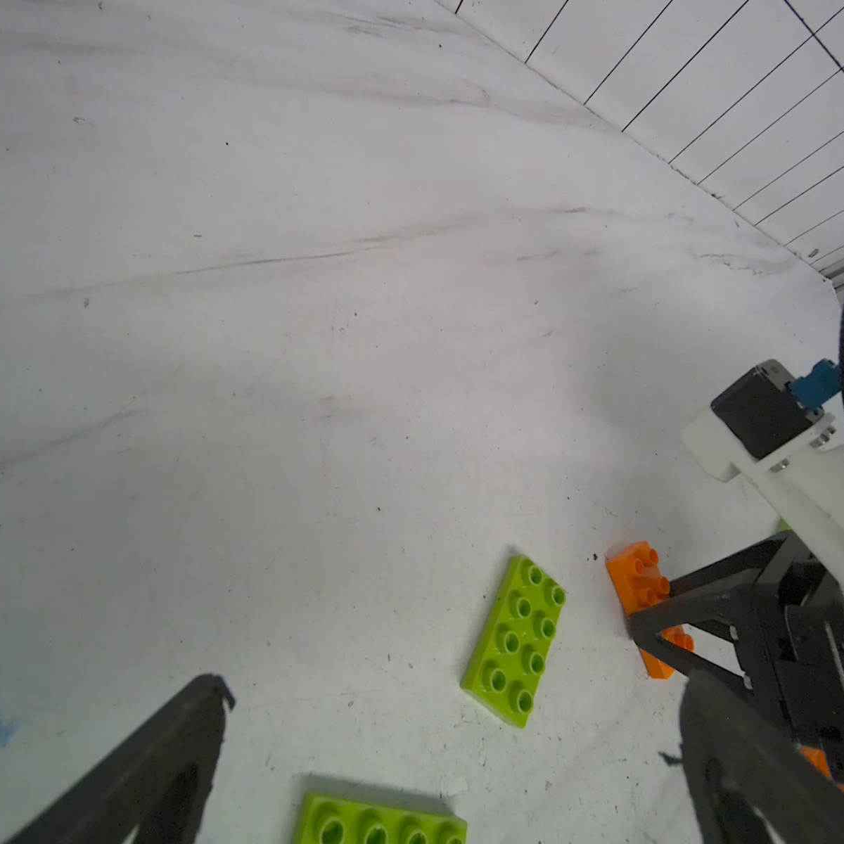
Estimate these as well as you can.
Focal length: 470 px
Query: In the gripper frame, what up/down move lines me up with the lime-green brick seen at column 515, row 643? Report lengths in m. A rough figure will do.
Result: Down by 0.09 metres.
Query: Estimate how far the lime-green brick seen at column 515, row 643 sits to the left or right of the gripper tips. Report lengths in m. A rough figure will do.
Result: Right by 0.04 metres.
